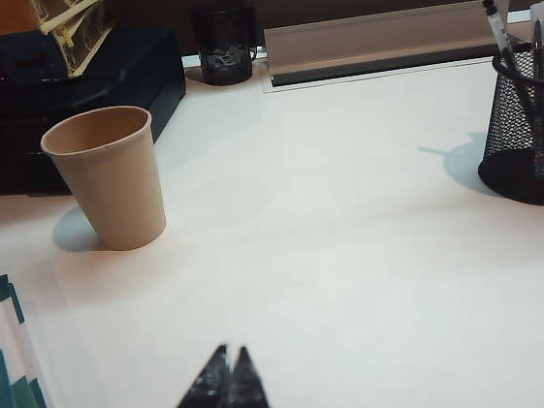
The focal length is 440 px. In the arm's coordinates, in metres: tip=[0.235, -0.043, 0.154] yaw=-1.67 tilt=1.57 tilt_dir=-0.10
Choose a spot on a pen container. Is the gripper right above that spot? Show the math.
Pen container: at (528, 167)
Where the gripper would land: below the image
Error right in the image ≈ 0.185 m
Error up in the image ≈ 0.233 m
Image right, in the arm's axes = (cos(yaw), sin(yaw)) = (cos(-1.67), sin(-1.67)) = (-0.099, -0.995)
Image up, in the arm's axes = (-sin(yaw), cos(yaw)) = (0.995, -0.099)
Move = error right × image right + error up × image up = 0.185 × (-0.099, -0.995) + 0.233 × (0.995, -0.099) = (0.214, -0.207) m
Goal = tip + move = (0.235, -0.043) + (0.214, -0.207) = (0.449, -0.250) m
Distance to move = √(0.214² + (-0.207)²) = 0.298 m
Lined up (within 0.02 m)? 0.298 ≥ 0.02, so no
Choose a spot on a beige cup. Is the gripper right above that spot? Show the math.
Beige cup: at (101, 148)
Where the gripper would land: below the image
Error right in the image ≈ -0.110 m
Error up in the image ≈ 0.199 m
Image right, in the arm's axes = (cos(yaw), sin(yaw)) = (cos(-1.67), sin(-1.67)) = (-0.099, -0.995)
Image up, in the arm's axes = (-sin(yaw), cos(yaw)) = (0.995, -0.099)
Move = error right × image right + error up × image up = -0.110 × (-0.099, -0.995) + 0.199 × (0.995, -0.099) = (0.209, 0.090) m
Goal = tip + move = (0.235, -0.043) + (0.209, 0.090) = (0.444, 0.047) m
Distance to move = √(0.209² + 0.090²) = 0.228 m
Lined up (within 0.02 m)? 0.228 ≥ 0.02, so no
